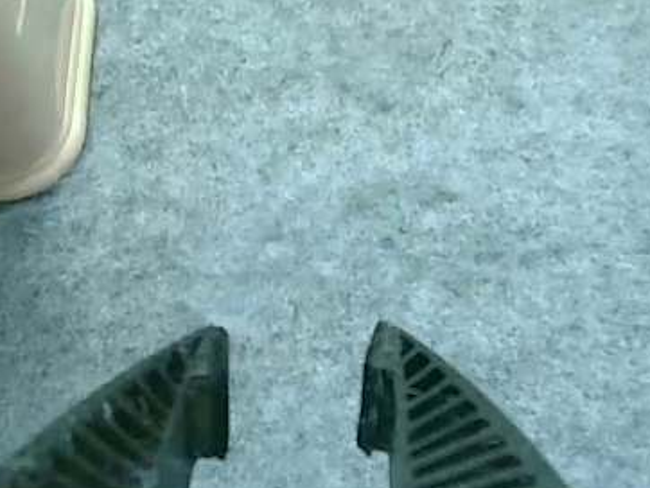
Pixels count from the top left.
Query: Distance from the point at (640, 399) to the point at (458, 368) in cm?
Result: 3.8
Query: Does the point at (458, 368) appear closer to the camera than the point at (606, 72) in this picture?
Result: Yes.
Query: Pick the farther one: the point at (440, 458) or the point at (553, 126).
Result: point at (553, 126)
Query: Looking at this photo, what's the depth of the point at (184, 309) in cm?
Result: 18.2
